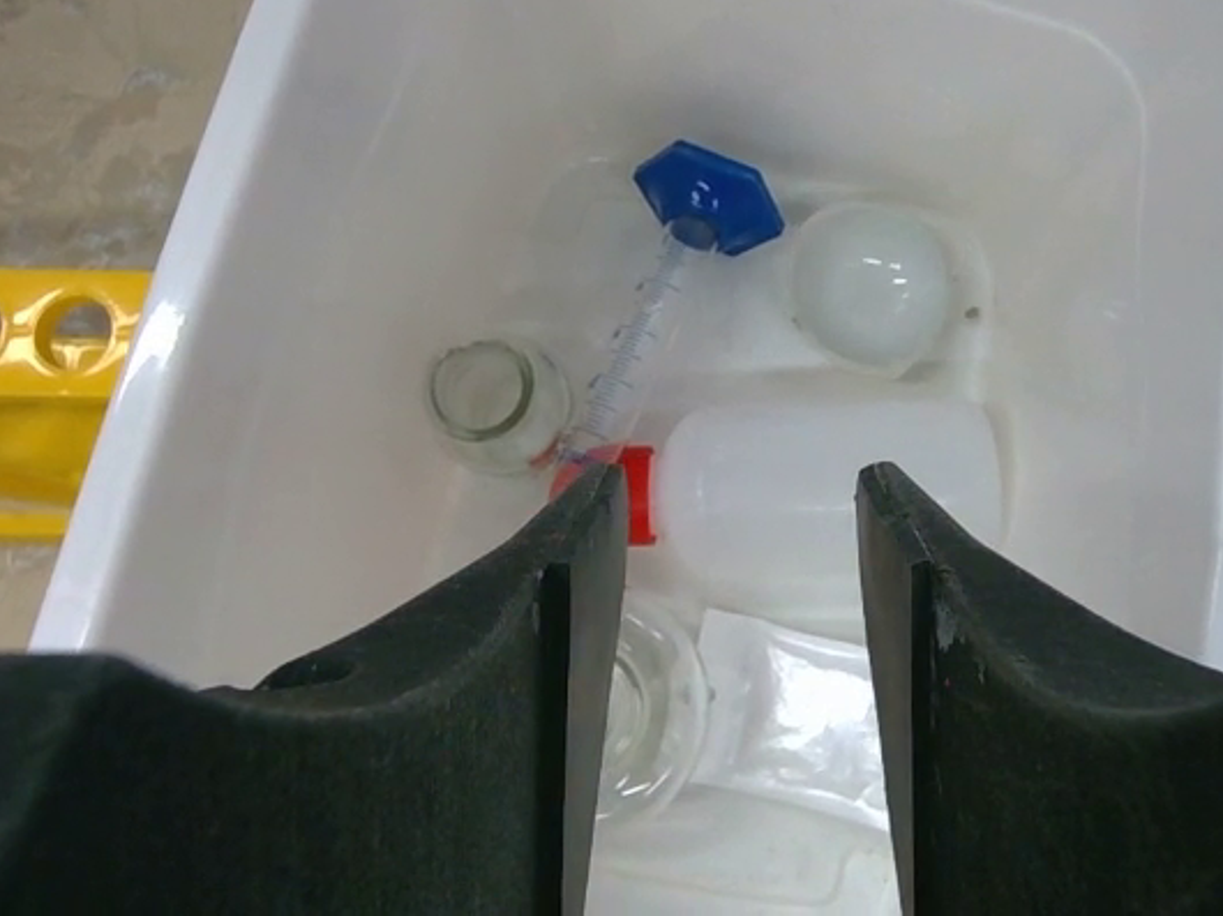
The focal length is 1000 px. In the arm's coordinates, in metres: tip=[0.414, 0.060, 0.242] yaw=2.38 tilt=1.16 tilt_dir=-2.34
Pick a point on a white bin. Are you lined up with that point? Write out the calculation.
White bin: pixel (947, 10)
Going straight down, the gripper lands at: (736, 577)
Error right in the picture ≈ 0.059 m
Error up in the picture ≈ 0.149 m
Picture right, in the arm's axes = (cos(yaw), sin(yaw)) = (cos(2.38), sin(2.38)) = (-0.724, 0.690)
Picture up, in the arm's axes = (-sin(yaw), cos(yaw)) = (-0.690, -0.724)
Move = error right × picture right + error up × picture up = 0.059 × (-0.724, 0.690) + 0.149 × (-0.690, -0.724) = (-0.146, -0.067) m
New position = tip + move = (0.414, 0.060) + (-0.146, -0.067) = (0.268, -0.007) m
Length of the move = √((-0.146)² + (-0.067)²) = 0.161 m
Lined up (within 0.02 m)? 0.161 ≥ 0.02, so no
